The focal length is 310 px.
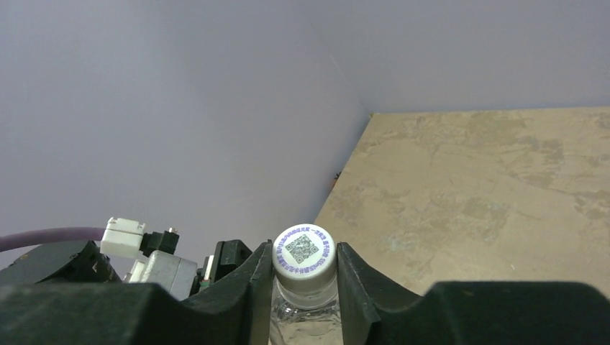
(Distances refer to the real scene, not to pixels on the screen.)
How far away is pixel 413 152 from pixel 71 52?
649mm

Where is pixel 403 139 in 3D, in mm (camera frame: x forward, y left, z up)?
(756, -225, 88)

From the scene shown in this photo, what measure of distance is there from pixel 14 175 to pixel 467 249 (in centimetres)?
68.5

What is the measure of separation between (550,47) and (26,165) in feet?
2.646

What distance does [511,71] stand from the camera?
1.863 ft

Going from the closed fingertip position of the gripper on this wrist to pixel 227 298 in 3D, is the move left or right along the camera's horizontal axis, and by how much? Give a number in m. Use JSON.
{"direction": "left", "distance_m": 0.018}

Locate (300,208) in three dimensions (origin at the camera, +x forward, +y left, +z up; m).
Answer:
(0.768, 0.025, -0.080)

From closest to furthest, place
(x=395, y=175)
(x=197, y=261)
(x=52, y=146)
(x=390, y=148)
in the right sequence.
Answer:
(x=52, y=146) < (x=197, y=261) < (x=395, y=175) < (x=390, y=148)

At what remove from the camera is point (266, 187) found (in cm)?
69.2

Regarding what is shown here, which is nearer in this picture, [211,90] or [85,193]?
[85,193]

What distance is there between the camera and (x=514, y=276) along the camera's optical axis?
18.19 inches

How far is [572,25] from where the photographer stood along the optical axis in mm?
461

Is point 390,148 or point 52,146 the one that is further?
point 390,148

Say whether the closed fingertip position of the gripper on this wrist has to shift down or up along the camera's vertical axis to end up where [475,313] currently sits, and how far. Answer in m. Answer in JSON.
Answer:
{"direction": "up", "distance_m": 0.021}

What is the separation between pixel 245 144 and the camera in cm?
64.6

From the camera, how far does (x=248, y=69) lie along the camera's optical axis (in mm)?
627

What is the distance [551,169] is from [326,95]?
48.5 centimetres

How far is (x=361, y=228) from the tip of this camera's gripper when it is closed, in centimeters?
54.7

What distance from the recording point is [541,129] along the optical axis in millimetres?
568

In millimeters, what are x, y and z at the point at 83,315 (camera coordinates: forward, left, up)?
(31, 23, -14)

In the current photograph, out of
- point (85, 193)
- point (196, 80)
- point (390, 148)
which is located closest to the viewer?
point (85, 193)

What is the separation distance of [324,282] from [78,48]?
20.46 inches

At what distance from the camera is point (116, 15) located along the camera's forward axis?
0.468 m

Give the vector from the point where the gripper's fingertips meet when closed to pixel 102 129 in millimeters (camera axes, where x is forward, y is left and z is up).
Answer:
(330, 318, 108)

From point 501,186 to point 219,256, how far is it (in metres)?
0.523

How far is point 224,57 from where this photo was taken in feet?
1.935
